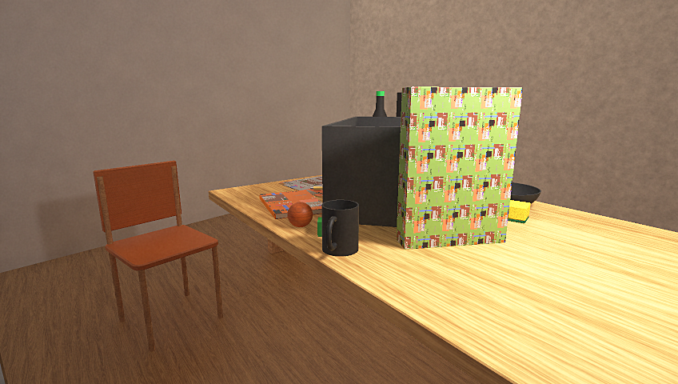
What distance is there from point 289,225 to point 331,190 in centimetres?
12.5

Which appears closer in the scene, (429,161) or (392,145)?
(429,161)

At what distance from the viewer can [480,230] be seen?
2.463 feet

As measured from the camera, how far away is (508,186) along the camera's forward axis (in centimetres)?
73.8

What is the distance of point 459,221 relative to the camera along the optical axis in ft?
2.422

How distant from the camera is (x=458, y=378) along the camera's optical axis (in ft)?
5.573

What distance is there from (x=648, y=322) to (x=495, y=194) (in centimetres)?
30.7

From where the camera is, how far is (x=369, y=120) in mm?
1199

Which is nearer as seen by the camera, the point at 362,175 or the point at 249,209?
the point at 362,175

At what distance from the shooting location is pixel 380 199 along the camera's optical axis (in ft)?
2.778

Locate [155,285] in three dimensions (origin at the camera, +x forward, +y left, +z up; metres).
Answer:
(2.533, 1.213, -0.616)

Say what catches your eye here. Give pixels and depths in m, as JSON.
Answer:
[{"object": "ball", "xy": [300, 214], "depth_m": 0.828}, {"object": "box", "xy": [456, 165], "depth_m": 0.709}, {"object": "book", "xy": [286, 199], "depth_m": 1.036}, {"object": "mug", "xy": [340, 227], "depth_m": 0.689}]

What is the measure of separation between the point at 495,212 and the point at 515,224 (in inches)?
6.57

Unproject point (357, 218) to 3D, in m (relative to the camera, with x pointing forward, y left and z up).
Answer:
(0.707, -0.035, -0.049)

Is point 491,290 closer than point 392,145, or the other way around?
point 491,290

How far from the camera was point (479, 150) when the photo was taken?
0.710 m

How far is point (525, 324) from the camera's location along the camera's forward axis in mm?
494

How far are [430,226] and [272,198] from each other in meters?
0.484
